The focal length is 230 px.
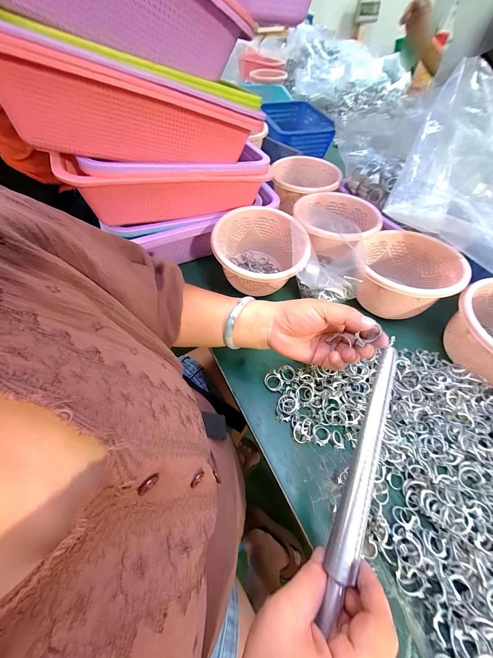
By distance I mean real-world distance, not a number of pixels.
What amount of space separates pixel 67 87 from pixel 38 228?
0.592ft

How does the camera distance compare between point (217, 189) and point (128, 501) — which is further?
point (217, 189)

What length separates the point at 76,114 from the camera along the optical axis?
0.237m

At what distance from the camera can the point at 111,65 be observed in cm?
21.2

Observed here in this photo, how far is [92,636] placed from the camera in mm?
106

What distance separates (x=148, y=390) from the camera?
0.171 metres

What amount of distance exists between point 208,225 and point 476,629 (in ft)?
1.720

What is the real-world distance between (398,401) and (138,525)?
1.001 ft

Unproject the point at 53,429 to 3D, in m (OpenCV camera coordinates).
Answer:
(-0.103, 0.053, 0.125)

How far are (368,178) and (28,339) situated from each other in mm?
544

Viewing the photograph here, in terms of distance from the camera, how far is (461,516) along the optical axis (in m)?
0.237

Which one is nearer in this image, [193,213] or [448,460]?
[448,460]

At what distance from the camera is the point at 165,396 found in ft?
0.600

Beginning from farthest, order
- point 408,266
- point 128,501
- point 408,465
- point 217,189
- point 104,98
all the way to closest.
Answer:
1. point 408,266
2. point 217,189
3. point 408,465
4. point 104,98
5. point 128,501

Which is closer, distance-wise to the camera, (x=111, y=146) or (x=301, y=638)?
(x=301, y=638)

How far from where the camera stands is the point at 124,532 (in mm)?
132

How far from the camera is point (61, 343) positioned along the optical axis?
0.462 ft

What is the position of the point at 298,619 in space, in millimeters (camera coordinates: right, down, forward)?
(34, 192, 155)

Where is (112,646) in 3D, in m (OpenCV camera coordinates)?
(-0.062, 0.146, 0.108)

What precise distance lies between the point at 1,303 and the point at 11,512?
0.334ft

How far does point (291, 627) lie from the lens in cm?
15.2

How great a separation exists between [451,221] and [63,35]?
46.7cm

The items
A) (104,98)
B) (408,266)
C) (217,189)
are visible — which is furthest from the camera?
(408,266)
